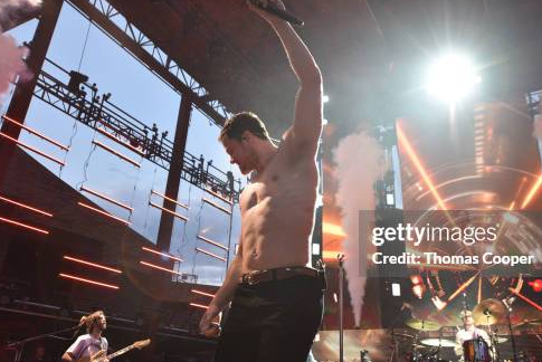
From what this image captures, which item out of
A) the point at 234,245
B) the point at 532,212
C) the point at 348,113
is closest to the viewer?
the point at 532,212

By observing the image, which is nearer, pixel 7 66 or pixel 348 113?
pixel 7 66

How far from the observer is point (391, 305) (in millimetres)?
7574

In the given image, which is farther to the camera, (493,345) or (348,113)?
(348,113)

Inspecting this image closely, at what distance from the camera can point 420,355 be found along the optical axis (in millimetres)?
6546

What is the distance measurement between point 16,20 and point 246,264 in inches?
383

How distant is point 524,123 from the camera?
790 cm

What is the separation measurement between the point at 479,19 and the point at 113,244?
11677 mm

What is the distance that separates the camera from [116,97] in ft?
35.3

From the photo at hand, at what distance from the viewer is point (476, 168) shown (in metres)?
7.94

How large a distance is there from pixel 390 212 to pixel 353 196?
0.79m

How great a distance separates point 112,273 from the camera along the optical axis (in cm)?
1359

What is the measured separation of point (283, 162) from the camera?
1656 mm

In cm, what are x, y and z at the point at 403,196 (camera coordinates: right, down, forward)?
(263, 30, 820)

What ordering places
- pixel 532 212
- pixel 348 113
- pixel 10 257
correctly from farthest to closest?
pixel 10 257
pixel 348 113
pixel 532 212

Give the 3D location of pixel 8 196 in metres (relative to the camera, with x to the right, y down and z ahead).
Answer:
(-6.24, 0.35, 10.49)

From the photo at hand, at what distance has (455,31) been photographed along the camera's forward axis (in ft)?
24.2

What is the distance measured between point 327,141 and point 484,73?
3524mm

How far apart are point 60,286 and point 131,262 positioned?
7.00ft

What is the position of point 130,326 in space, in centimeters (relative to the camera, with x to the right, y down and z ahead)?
(-368, 383, 1149)

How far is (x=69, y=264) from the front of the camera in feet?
41.3

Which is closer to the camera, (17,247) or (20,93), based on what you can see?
(20,93)

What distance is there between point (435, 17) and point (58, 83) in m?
7.98
